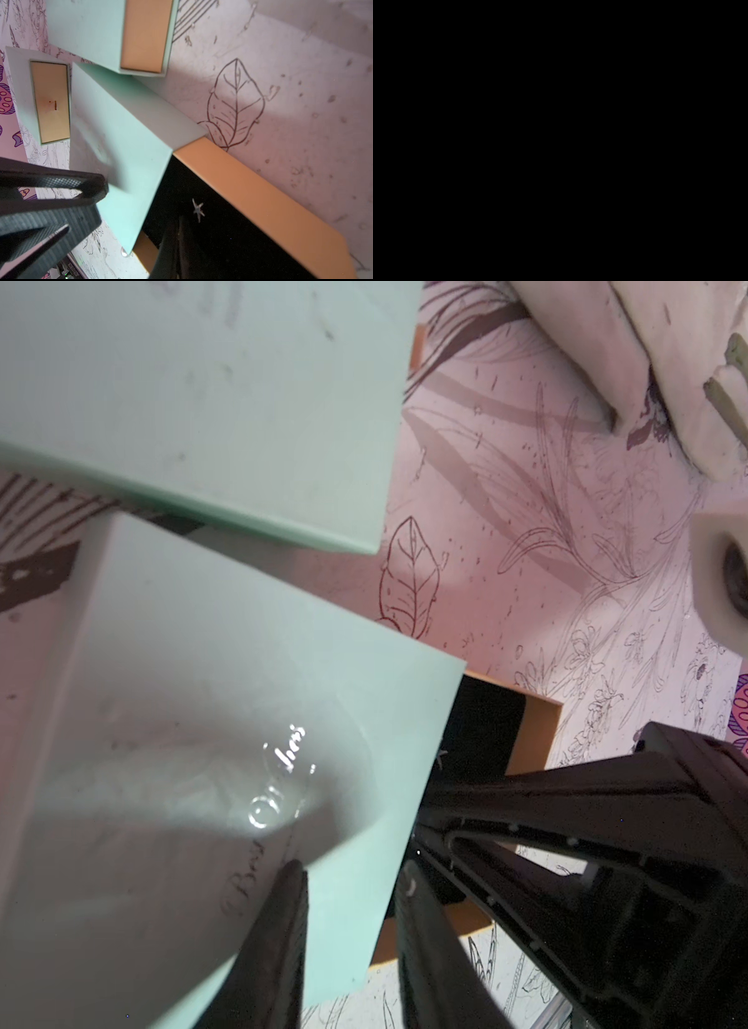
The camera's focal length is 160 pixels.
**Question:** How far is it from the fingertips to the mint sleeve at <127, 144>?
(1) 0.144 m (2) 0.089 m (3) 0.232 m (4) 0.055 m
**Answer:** 4

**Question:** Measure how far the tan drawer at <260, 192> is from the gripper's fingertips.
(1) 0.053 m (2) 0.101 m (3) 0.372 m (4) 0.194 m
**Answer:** 1

